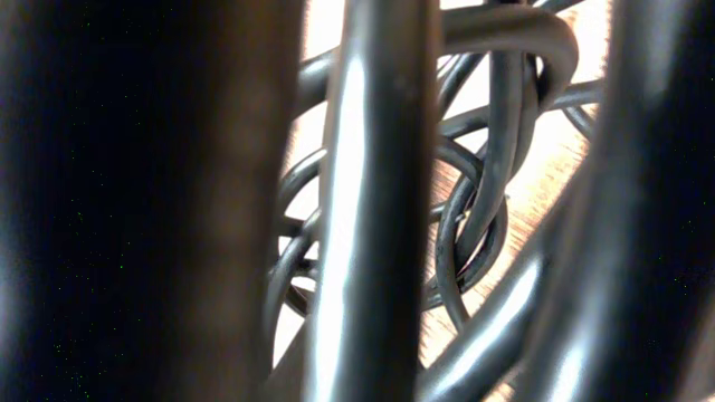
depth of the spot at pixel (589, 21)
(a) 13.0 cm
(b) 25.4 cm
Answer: (a) 13.0 cm
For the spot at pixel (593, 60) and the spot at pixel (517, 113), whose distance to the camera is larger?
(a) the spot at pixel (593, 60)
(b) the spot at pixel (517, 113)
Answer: (a) the spot at pixel (593, 60)
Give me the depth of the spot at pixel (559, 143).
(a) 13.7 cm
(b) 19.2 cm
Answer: (a) 13.7 cm
